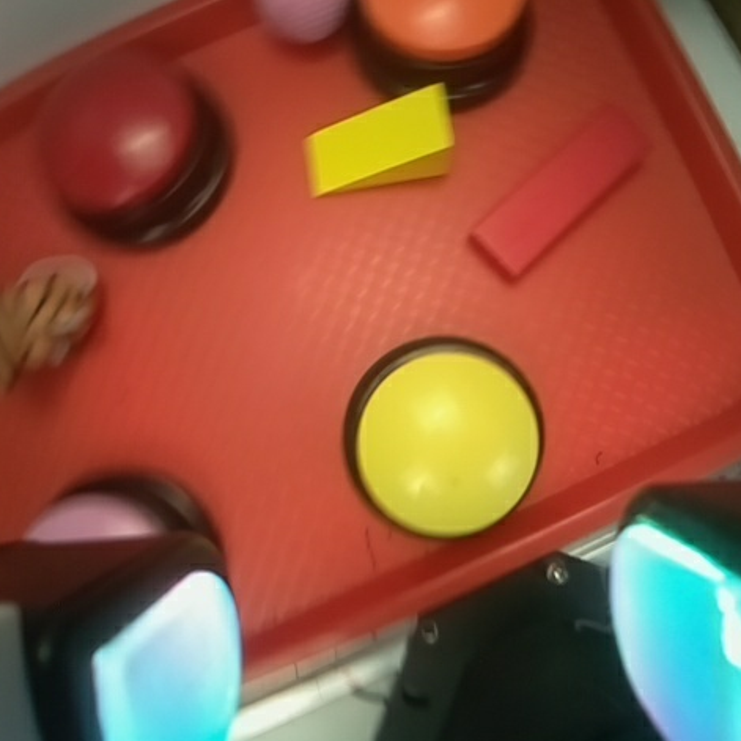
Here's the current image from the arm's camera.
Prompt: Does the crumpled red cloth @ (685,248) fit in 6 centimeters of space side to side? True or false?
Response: I don't see the crumpled red cloth anywhere in the frame.

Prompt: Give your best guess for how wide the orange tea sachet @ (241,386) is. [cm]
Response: I don't see an orange tea sachet.

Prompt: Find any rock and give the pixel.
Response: I'd need a view that shows the rock, and this one doesn't.

